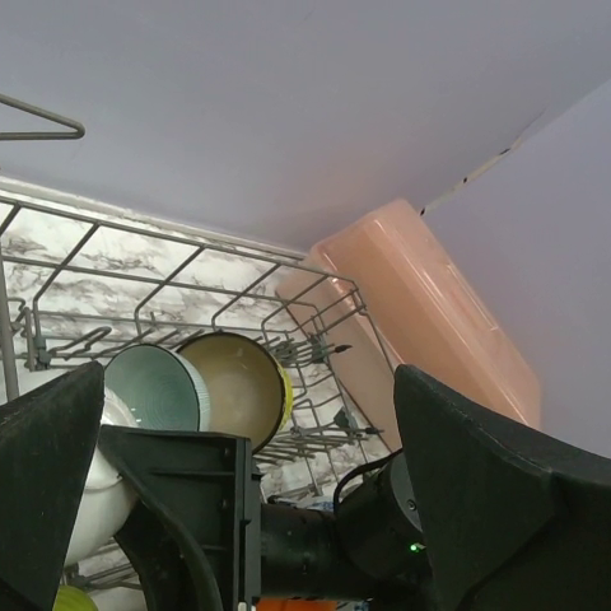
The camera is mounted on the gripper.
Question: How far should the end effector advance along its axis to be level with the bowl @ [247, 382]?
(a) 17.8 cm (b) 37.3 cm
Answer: (a) 17.8 cm

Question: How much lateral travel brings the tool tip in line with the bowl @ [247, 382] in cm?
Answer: 1.5 cm to the left

